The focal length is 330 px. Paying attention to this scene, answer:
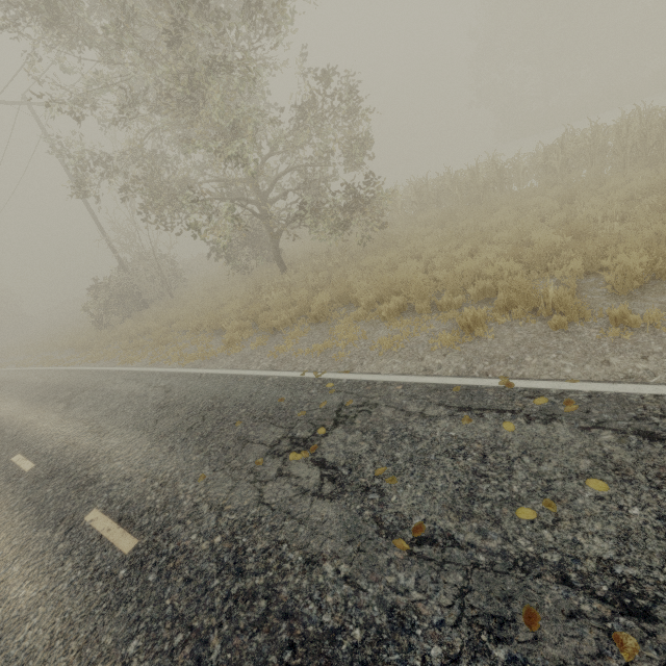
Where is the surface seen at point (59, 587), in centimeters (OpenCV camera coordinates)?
(-327, 305, 399)

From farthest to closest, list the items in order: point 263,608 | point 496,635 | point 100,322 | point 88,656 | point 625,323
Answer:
point 100,322 > point 625,323 > point 88,656 > point 263,608 > point 496,635

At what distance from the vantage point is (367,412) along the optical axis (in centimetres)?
482

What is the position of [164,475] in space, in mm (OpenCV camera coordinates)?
(-2614, 2209, 5180)

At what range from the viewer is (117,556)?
160 inches

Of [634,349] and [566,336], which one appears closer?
[634,349]

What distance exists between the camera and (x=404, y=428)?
14.1 feet

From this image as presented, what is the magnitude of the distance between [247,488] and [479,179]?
14424 mm

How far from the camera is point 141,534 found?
4.25m

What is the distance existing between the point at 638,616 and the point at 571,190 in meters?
11.1

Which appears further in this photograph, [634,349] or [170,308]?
[170,308]

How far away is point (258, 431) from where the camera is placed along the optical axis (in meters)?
5.35

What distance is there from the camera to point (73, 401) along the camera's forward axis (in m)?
10.2

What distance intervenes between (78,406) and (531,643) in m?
11.4

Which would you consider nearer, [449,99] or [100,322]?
[100,322]

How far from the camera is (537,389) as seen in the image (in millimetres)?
4113

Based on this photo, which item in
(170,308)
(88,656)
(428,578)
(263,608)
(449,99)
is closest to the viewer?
(428,578)

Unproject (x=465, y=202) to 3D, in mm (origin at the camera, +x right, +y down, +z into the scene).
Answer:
(5833, -5742, 14641)

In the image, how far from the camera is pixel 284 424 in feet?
17.3

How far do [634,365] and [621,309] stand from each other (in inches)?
41.8

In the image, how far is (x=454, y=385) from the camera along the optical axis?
473cm

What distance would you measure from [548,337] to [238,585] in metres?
5.23
